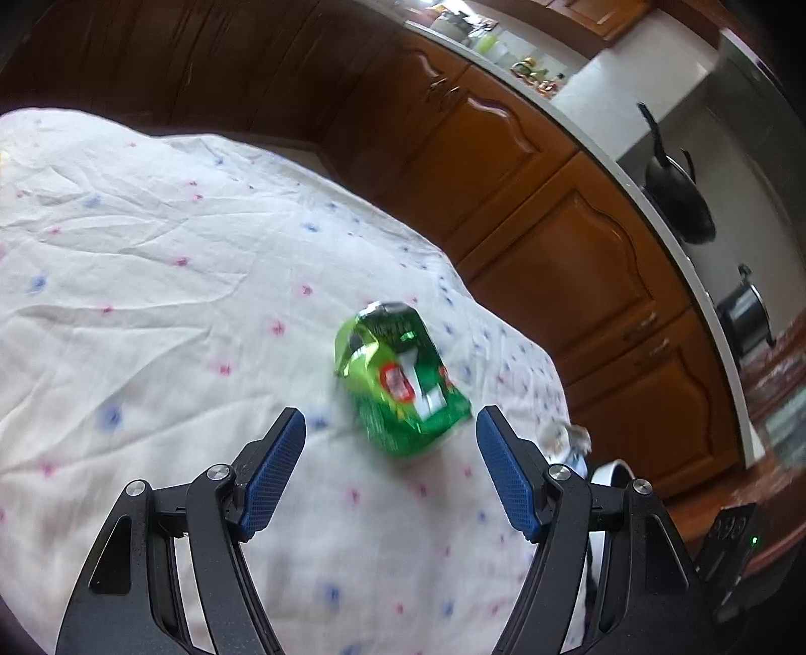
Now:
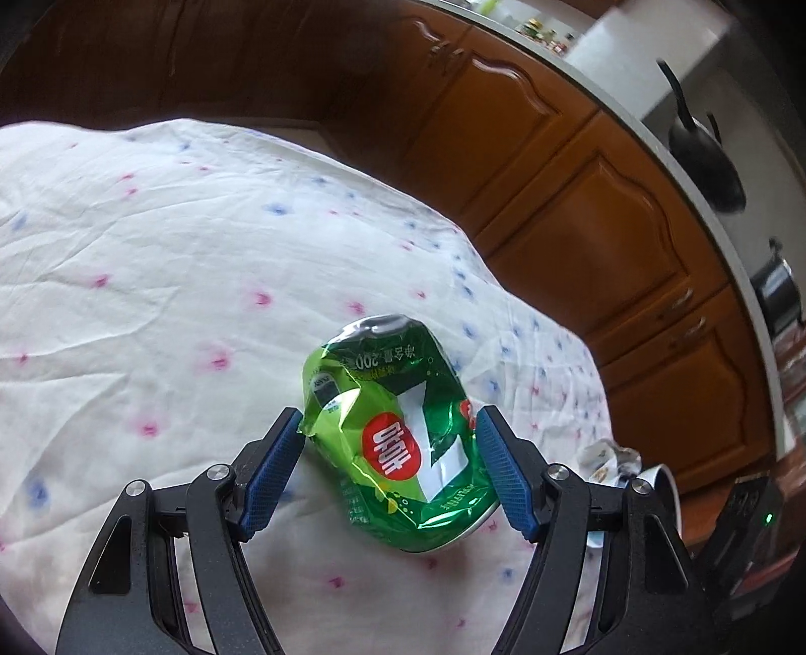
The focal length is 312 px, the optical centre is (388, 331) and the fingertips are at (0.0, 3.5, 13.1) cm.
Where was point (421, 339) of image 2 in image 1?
[414, 322]
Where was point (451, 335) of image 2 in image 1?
[435, 330]
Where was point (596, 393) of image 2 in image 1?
[555, 392]
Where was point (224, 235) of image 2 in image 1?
[276, 241]
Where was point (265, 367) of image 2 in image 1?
[309, 336]
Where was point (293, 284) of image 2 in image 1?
[327, 282]
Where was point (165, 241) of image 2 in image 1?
[233, 240]
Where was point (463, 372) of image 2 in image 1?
[444, 356]
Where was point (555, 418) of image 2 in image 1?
[518, 403]
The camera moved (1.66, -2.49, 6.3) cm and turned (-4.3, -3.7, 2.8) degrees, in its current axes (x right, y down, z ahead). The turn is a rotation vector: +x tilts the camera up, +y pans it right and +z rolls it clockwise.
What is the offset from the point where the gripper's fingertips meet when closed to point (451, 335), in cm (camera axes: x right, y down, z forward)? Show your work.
Match in image 1: (435, 330)
Lens distortion: small
Without the rotation = (435, 330) rotated by (4.3, 3.7, -2.8) degrees = (455, 304)
Disparity in y = 304 - 335 = -31 px
Pixels from centre = 304 - 331 = -27 px
Depth = (focal length * move down - pixels from centre * move ahead) / disparity = (312 * (-2.49) - (-27) * 6.3) / (-31) = (-776.88 - (-170.1)) / (-31) = -606.78 / (-31) = 19.6 cm
Right of the camera ~ 4.1 cm
Down from the camera ~ 0.3 cm
Offset = (right, down, depth) - fingertips = (4.1, 0.3, 19.6) - (0.0, 3.5, 13.1) = (4.1, -3.2, 6.5) cm
Between the fingers? no
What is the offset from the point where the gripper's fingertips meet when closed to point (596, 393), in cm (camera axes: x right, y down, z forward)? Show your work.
Match in image 1: (555, 392)
Lens distortion: too large to triangulate
Depth ~ 25.4 cm
Right of the camera ~ 20.7 cm
Down from the camera ~ 6.2 cm
Offset = (right, down, depth) - fingertips = (20.7, 6.2, 25.4) - (0.0, 3.5, 13.1) = (20.7, 2.7, 12.3) cm
Between the fingers? no
